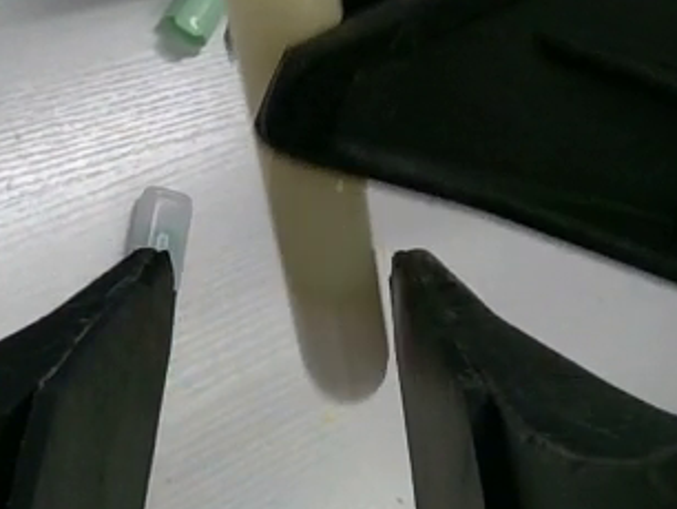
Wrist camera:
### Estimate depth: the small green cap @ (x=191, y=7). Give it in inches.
15.4 inches

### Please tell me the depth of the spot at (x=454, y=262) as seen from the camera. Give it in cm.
44.4 centimeters

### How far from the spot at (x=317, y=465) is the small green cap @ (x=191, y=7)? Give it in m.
0.213 meters

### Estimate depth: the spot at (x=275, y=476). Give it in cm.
37.0 centimeters

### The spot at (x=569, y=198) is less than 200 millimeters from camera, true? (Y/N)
Y

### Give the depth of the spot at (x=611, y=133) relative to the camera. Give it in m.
0.110 meters

